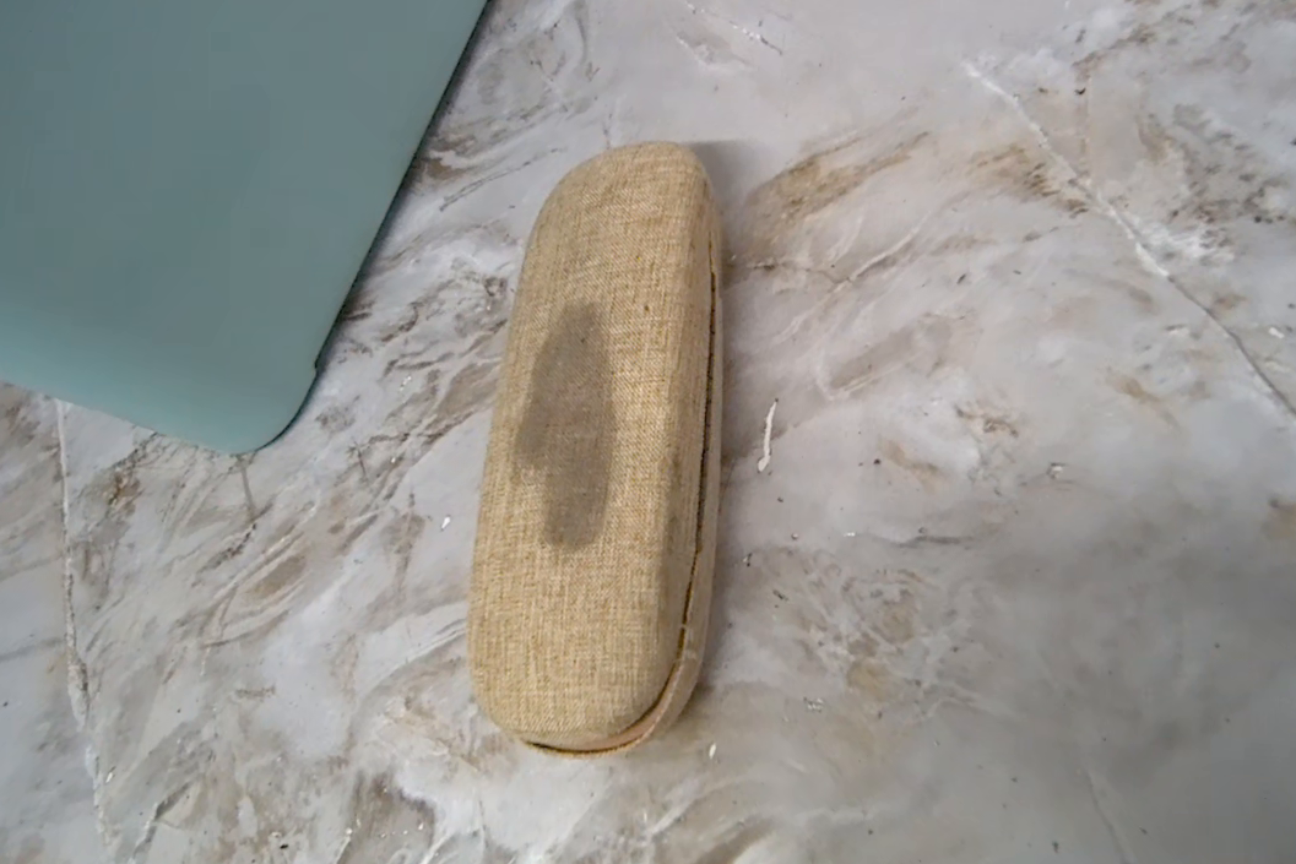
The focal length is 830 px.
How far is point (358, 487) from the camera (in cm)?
28.5
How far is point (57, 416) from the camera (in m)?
0.386
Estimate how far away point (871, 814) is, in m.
0.182
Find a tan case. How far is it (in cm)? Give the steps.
Location: (597, 492)
Edges: (576, 750), (631, 146)
Apparent size = √((631 − 576)² + (750 − 146)²) = 606 px
True size ≈ 15.5 cm
Distance = focal length × true size / apparent size = 830 × 15.5 / 606 = 21.2 cm
